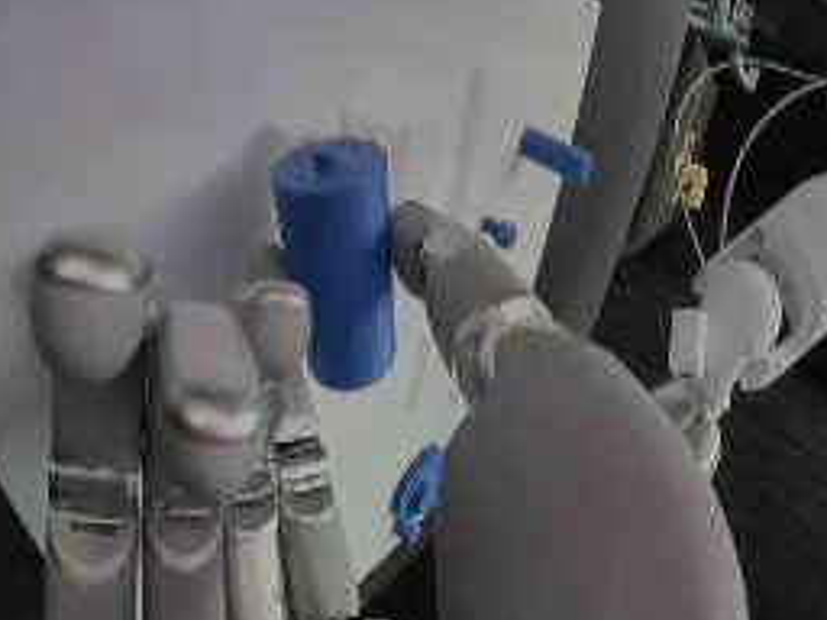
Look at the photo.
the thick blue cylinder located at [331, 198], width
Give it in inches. 1.2 inches.
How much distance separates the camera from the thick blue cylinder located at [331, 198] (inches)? 4.4 inches.
